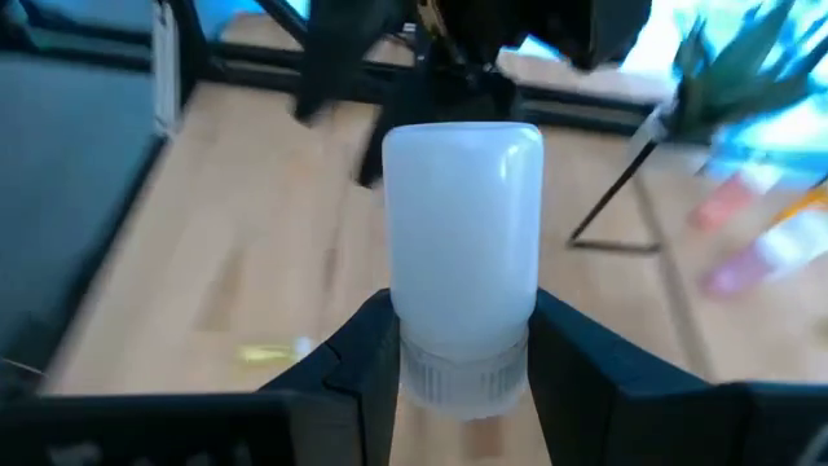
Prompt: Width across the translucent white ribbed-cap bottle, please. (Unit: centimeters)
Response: ~3.2 centimeters.

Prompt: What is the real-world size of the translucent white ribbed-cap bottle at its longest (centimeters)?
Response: ~6.5 centimeters.

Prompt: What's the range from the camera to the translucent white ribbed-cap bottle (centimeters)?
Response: ~7.9 centimeters.

